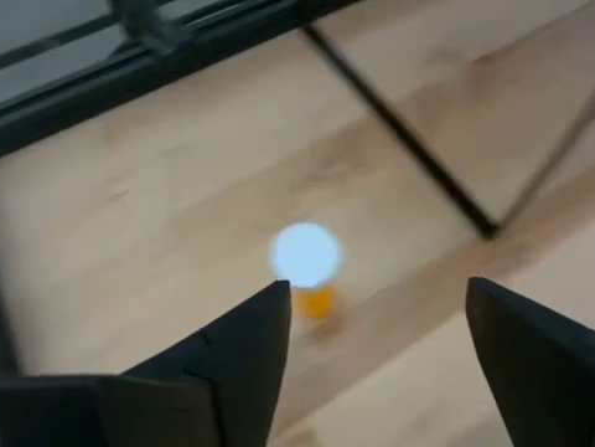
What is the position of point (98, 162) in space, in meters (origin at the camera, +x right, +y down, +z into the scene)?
(-0.121, -0.038, 0.260)

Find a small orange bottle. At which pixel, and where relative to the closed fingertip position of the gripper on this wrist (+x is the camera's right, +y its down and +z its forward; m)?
[310,268], offset (-0.017, -0.003, 0.043)

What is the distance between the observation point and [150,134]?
0.266 m

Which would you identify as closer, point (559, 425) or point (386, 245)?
point (559, 425)

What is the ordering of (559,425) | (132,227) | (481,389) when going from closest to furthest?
1. (559,425)
2. (481,389)
3. (132,227)

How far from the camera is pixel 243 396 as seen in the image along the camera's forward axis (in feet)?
0.235

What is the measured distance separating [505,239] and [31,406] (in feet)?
0.728

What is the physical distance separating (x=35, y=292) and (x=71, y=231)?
3.7 centimetres

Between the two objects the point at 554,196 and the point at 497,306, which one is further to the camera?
the point at 554,196

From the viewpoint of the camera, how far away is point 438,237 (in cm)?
21.6

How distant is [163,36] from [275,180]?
13.4 centimetres

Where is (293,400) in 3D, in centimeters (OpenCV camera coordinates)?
(-0.2, 8.3, 18.9)

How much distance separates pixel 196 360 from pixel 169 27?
10.90 inches

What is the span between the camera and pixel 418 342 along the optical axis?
0.194 metres

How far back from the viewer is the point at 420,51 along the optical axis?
0.910 feet

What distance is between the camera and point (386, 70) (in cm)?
27.2

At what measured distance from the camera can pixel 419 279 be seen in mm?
207

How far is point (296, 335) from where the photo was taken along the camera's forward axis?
0.201 meters
